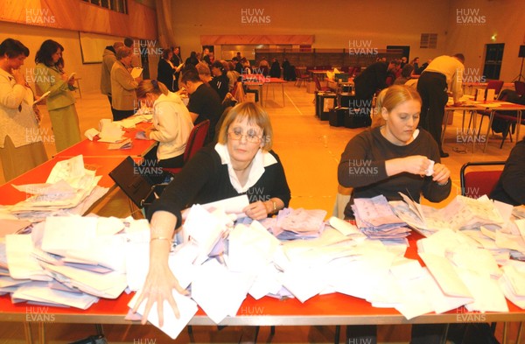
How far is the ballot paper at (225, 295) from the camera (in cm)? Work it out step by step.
Opposite edges: (193, 272), (246, 296)
Physical span ≈ 19.4 cm
Apparent span = √((246 - 193)² + (296 - 272)²) = 58 px
Focal length ≈ 360 px
Depth = focal length × physical span / apparent span = 360 × 19.4 / 58 = 120.4 cm
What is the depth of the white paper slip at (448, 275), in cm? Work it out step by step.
Opposite edges: (418, 253), (471, 297)
Physical span ≈ 24.0 cm
Apparent span = √((471 - 418)² + (297 - 253)²) = 69 px
Depth = focal length × physical span / apparent span = 360 × 24.0 / 69 = 125.2 cm
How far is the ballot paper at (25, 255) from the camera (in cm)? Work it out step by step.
Opposite edges: (9, 274), (51, 274)
Physical span ≈ 14.3 cm
Apparent span = 51 - 9 = 42 px
Depth = focal length × physical span / apparent span = 360 × 14.3 / 42 = 122.6 cm
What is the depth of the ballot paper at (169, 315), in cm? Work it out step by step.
Opposite edges: (137, 291), (185, 327)
Physical span ≈ 18.6 cm
Apparent span = √((185 - 137)² + (327 - 291)²) = 60 px
Depth = focal length × physical span / apparent span = 360 × 18.6 / 60 = 111.6 cm
